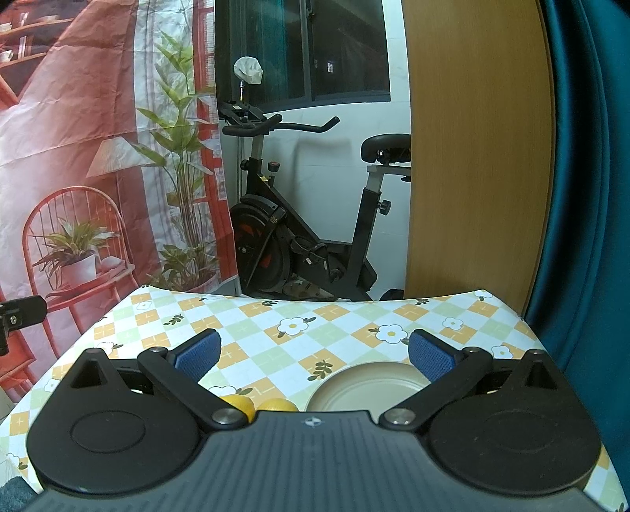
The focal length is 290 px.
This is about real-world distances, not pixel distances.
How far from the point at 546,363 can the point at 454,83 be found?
0.604 meters

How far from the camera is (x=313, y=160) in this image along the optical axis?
1436 mm

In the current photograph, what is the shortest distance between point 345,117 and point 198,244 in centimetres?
87.5

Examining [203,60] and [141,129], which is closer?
[141,129]

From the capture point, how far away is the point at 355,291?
121.4cm

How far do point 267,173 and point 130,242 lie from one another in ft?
2.251

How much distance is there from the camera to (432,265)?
2.159ft

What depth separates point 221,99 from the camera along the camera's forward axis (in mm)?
1272

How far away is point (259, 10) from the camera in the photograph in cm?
144.2

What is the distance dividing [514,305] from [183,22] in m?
1.515

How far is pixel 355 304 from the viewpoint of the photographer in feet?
1.994

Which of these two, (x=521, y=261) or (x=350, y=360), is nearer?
(x=350, y=360)

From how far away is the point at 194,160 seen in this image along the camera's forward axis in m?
1.103

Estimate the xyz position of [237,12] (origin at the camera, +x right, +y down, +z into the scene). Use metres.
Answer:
(-0.518, -1.681, 1.428)

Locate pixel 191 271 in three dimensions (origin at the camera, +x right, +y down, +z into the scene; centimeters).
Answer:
(-52.3, 5.4, 119.2)

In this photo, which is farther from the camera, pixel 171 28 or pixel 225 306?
pixel 171 28

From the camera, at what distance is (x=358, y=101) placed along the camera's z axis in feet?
3.958

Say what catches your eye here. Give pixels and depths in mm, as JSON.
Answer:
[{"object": "plate", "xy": [366, 384], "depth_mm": 383}]
